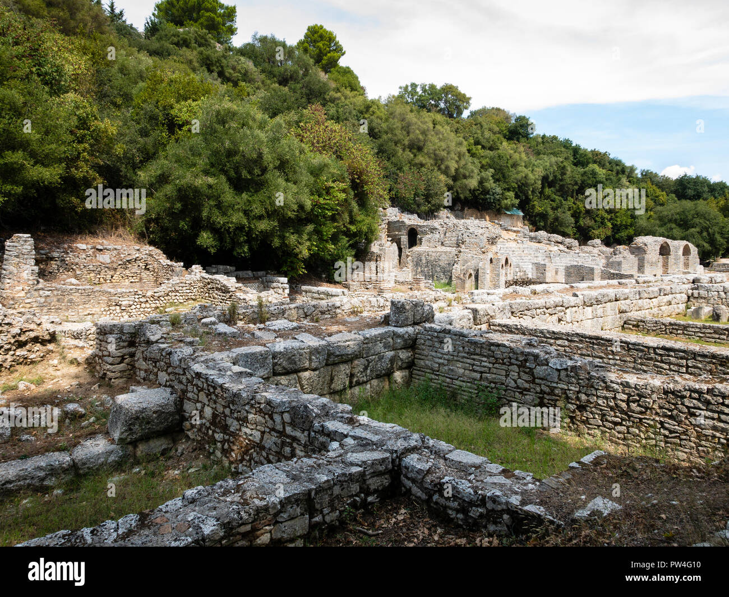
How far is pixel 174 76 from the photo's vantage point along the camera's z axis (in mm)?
23328

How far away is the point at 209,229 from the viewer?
17.2 metres

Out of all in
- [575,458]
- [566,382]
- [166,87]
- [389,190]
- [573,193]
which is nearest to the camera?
[575,458]

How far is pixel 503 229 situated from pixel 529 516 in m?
43.3

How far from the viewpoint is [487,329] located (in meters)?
10.8

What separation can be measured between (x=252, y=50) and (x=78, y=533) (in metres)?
53.2

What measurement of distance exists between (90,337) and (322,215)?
44.7 ft

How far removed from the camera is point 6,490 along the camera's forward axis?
450 centimetres

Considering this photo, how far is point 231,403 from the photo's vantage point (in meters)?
5.09

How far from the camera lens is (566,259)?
1201 inches

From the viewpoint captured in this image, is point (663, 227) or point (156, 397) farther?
point (663, 227)

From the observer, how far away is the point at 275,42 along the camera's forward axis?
48.4 metres

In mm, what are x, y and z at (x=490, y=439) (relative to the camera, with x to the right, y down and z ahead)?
(1630, 1818, 5738)

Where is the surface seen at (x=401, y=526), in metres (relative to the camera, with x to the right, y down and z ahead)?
(0.28, 1.74, 3.40)

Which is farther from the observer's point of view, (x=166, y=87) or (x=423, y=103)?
(x=423, y=103)

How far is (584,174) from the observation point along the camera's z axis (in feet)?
188

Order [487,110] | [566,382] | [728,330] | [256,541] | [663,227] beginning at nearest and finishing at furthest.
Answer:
[256,541], [566,382], [728,330], [663,227], [487,110]

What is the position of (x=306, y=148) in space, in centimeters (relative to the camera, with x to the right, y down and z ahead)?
(-293, -758, 2248)

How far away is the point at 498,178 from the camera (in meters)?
51.0

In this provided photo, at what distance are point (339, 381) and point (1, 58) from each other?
53.1ft

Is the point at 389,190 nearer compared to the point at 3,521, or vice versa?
the point at 3,521

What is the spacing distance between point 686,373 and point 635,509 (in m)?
5.67

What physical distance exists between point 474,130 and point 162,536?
193ft
